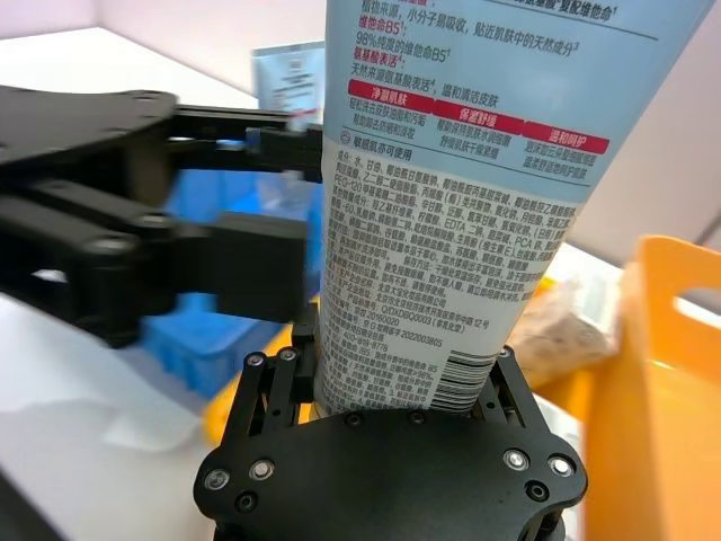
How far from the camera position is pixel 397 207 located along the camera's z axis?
0.298 feet

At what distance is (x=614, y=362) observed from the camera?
10.27 inches

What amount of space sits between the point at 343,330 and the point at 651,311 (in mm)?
320

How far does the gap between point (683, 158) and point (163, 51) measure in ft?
2.319

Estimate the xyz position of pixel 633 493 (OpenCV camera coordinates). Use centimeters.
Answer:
(11.9, 9.9, 19.2)

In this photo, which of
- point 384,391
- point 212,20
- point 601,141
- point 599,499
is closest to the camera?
point 601,141

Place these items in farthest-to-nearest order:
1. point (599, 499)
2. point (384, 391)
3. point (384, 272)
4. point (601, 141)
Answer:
1. point (599, 499)
2. point (384, 391)
3. point (384, 272)
4. point (601, 141)

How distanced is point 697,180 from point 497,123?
0.415m

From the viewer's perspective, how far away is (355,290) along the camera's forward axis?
10.6 centimetres

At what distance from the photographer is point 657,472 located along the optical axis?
0.183 m

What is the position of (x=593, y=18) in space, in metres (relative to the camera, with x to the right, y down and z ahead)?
(0.035, -0.038, 0.066)

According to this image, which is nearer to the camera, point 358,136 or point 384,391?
point 358,136

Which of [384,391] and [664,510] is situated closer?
[384,391]

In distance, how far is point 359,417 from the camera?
4.75 inches

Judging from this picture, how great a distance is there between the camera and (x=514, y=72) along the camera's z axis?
7.2 centimetres

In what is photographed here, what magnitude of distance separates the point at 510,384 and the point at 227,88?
2.081 ft

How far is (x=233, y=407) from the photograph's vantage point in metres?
0.134

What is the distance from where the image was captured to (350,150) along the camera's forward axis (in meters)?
0.087

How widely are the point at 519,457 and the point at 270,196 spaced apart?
0.987 feet

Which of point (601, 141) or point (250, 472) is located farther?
point (250, 472)

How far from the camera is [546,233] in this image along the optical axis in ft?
0.288

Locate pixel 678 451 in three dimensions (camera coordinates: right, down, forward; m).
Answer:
(0.224, 0.129, 0.309)

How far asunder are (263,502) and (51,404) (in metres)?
0.246
